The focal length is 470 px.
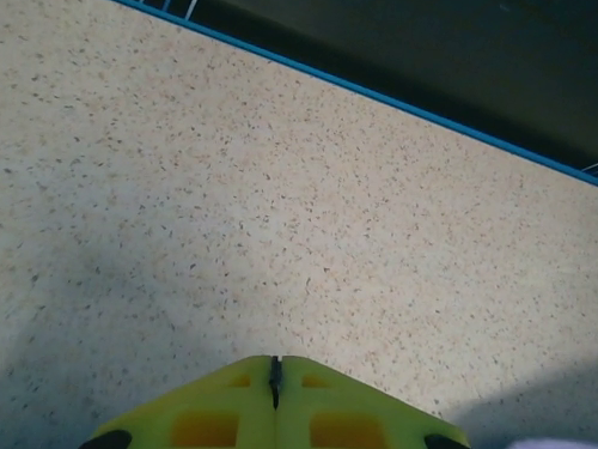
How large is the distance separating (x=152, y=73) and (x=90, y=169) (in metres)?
0.088

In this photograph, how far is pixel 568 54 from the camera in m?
0.399

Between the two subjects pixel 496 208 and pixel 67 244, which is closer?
pixel 67 244

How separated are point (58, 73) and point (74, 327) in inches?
6.43

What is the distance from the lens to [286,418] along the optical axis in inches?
2.64

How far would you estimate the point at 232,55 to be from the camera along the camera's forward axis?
1.192 feet

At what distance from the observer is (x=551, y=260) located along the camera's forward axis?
19.26 inches

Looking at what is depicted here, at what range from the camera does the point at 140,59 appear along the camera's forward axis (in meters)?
0.323

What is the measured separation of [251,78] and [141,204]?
141mm

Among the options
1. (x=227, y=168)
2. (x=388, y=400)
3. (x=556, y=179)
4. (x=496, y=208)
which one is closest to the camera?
(x=388, y=400)

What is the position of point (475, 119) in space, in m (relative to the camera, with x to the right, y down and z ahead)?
(0.182, -0.109, 0.488)

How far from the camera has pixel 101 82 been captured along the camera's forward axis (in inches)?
11.93

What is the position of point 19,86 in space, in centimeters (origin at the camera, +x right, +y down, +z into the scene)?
(-17.5, -8.6, 27.6)

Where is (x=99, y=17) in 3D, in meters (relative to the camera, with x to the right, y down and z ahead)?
(-0.141, -0.147, 0.316)

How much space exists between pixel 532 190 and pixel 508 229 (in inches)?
2.78

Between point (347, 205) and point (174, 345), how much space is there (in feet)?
0.573

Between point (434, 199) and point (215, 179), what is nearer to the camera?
point (215, 179)

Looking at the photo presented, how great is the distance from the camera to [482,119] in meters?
0.488

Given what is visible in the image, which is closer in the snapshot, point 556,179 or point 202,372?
point 202,372

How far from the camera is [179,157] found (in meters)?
0.317

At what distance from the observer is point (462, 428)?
1.216 feet

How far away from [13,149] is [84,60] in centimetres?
8.0

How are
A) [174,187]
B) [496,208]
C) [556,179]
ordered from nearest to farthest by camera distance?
[174,187], [496,208], [556,179]
